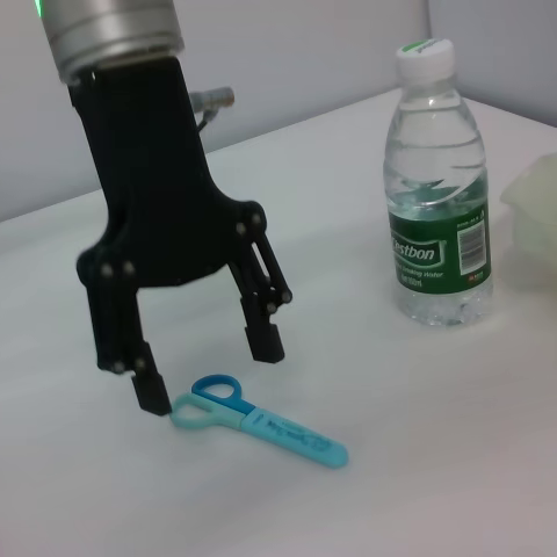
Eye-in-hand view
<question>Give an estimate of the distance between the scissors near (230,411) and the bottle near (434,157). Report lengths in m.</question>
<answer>Just about 0.195 m.</answer>
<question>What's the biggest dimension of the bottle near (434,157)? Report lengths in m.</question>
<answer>Somewhere around 0.179 m.</answer>
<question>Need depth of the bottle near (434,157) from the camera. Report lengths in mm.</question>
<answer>It's 414 mm away.</answer>
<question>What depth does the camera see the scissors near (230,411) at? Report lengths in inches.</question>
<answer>Roughly 17.2 in from the viewpoint.</answer>
